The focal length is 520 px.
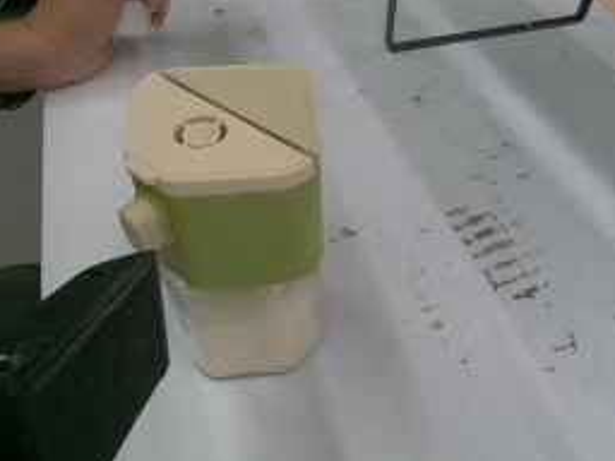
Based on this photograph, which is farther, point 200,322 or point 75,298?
point 200,322

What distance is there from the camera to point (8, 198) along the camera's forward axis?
51.40 inches

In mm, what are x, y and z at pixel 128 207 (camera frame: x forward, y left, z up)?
(160, 52, 7)

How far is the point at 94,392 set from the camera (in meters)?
0.073

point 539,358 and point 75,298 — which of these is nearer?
point 75,298

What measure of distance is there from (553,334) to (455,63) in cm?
25.4

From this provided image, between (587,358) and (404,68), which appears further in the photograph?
(404,68)

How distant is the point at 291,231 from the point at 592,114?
31.2 centimetres

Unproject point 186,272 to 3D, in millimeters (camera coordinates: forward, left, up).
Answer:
(183, 41, -15)

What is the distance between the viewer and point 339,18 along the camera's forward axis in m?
0.474

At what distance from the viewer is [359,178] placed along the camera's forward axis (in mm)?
332

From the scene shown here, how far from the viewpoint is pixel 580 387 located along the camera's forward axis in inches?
9.20

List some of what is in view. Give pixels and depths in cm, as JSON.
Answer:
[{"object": "container", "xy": [229, 217], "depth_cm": 16.3}]

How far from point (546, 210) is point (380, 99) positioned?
14.8 cm

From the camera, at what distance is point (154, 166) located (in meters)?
0.155

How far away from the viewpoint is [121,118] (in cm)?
37.8

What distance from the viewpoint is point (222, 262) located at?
0.581ft

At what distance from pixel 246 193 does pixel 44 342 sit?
9.4cm
